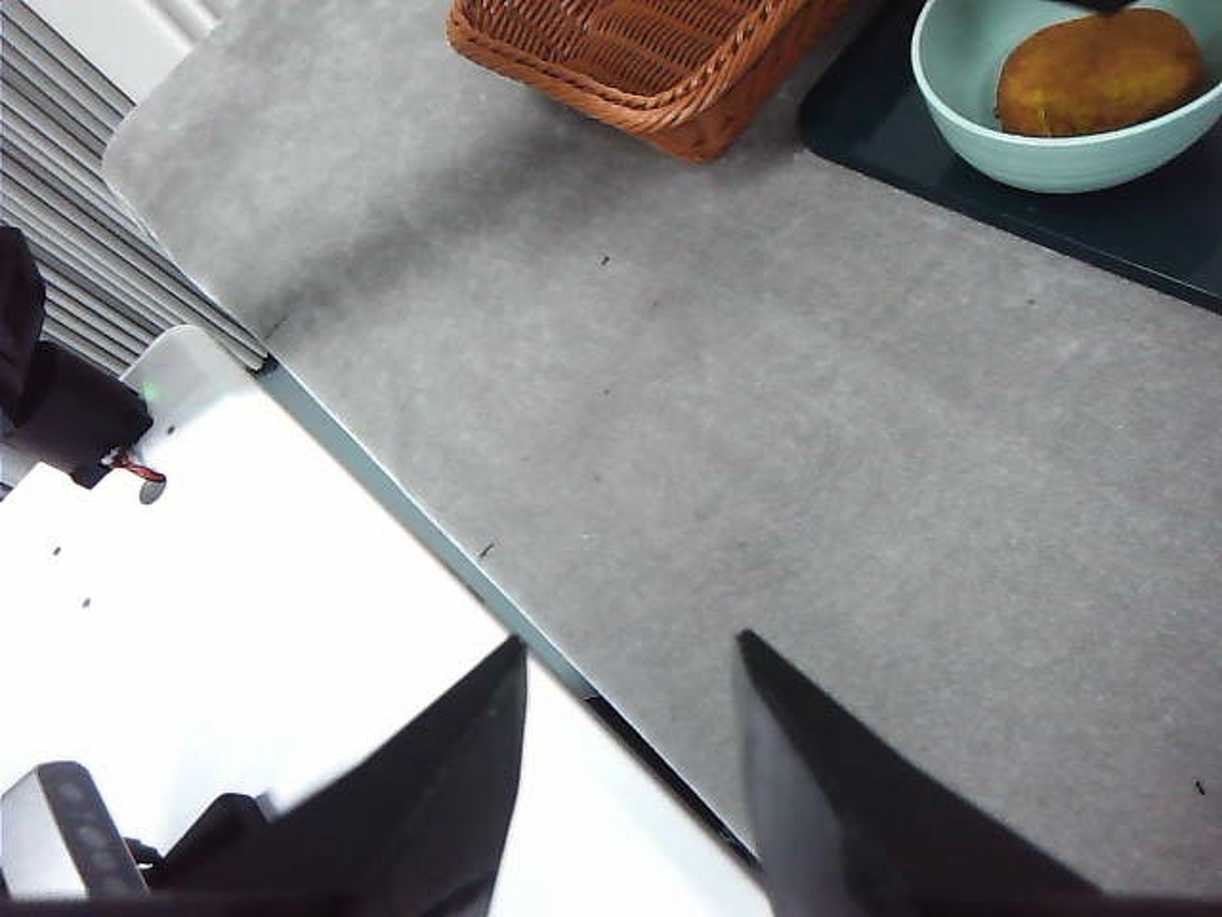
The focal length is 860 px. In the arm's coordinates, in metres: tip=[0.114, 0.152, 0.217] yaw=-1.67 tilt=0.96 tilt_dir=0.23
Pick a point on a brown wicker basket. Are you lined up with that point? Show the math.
Brown wicker basket: at (655, 75)
Spot straight below the gripper: (876, 824)
Offset right in the image ≈ -0.063 m
Offset up in the image ≈ 0.372 m
Image right, in the arm's axes = (cos(yaw), sin(yaw)) = (cos(-1.67), sin(-1.67)) = (-0.099, -0.995)
Image up, in the arm's axes = (-sin(yaw), cos(yaw)) = (0.995, -0.099)
Move = offset right × image right + offset up × image up = -0.063 × (-0.099, -0.995) + 0.372 × (0.995, -0.099) = (0.376, 0.026) m
Target = tip + move = (0.114, 0.152) + (0.376, 0.026) = (0.490, 0.178) m
Length of the move = √(0.376² + 0.026²) = 0.377 m
Lined up (within 0.02 m)? 0.377 ≥ 0.02, so no
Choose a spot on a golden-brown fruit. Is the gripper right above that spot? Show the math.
Golden-brown fruit: at (1093, 75)
Spot straight below the gripper: (876, 824)
Offset right in the image ≈ 0.119 m
Offset up in the image ≈ 0.243 m
Image right, in the arm's axes = (cos(yaw), sin(yaw)) = (cos(-1.67), sin(-1.67)) = (-0.099, -0.995)
Image up, in the arm's axes = (-sin(yaw), cos(yaw)) = (0.995, -0.099)
Move = offset right × image right + offset up × image up = 0.119 × (-0.099, -0.995) + 0.243 × (0.995, -0.099) = (0.230, -0.142) m
Target = tip + move = (0.114, 0.152) + (0.230, -0.142) = (0.344, 0.010) m
Length of the move = √(0.230² + (-0.142)²) = 0.270 m
Lined up (within 0.02 m)? 0.270 ≥ 0.02, so no
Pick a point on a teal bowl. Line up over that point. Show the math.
Teal bowl: at (965, 39)
Spot straight below the gripper: (876, 824)
Offset right in the image ≈ 0.082 m
Offset up in the image ≈ 0.291 m
Image right, in the arm's axes = (cos(yaw), sin(yaw)) = (cos(-1.67), sin(-1.67)) = (-0.099, -0.995)
Image up, in the arm's axes = (-sin(yaw), cos(yaw)) = (0.995, -0.099)
Move = offset right × image right + offset up × image up = 0.082 × (-0.099, -0.995) + 0.291 × (0.995, -0.099) = (0.281, -0.110) m
Target = tip + move = (0.114, 0.152) + (0.281, -0.110) = (0.395, 0.042) m
Length of the move = √(0.281² + (-0.110)²) = 0.302 m
Lined up to begin with (within 0.02 m)? 0.302 ≥ 0.02, so no
